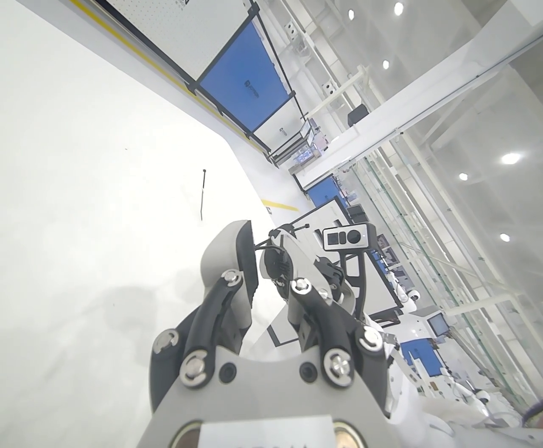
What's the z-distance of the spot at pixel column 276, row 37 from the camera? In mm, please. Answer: 3614 millimeters
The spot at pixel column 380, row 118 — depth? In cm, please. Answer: 244.2 centimeters
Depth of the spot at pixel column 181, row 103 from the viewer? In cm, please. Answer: 152.3 centimeters
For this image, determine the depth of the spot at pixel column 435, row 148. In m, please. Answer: 3.298 meters
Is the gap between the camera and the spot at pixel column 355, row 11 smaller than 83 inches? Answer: no
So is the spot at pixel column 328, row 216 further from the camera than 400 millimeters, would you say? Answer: yes
